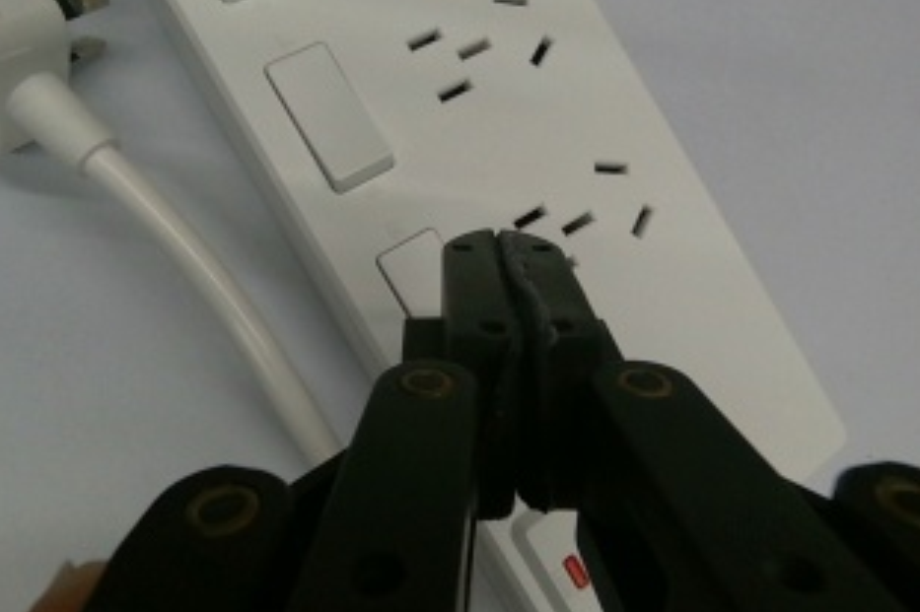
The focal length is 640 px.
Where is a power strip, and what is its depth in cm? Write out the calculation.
Location: (412, 66)
Edge pixels: (320, 283), (643, 92)
Size in pixels = sqrt((643 - 320)**2 + (283 - 92)**2) = 375 px
True size ~ 8.5 cm
Distance from the camera = focal length * true size / size in pixels = 640 * 8.5 / 375 = 14.5 cm
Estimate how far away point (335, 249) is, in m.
0.126
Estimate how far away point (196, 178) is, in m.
0.145
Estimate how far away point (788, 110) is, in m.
0.187
